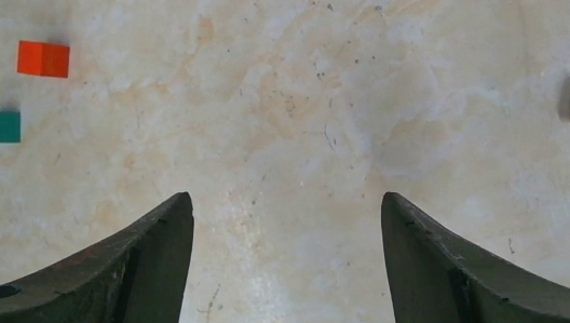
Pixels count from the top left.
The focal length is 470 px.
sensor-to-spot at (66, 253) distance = 38 centimetres
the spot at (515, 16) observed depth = 24 centimetres
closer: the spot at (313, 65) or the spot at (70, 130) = the spot at (313, 65)
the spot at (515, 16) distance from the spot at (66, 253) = 36 centimetres
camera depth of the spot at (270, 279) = 31 centimetres
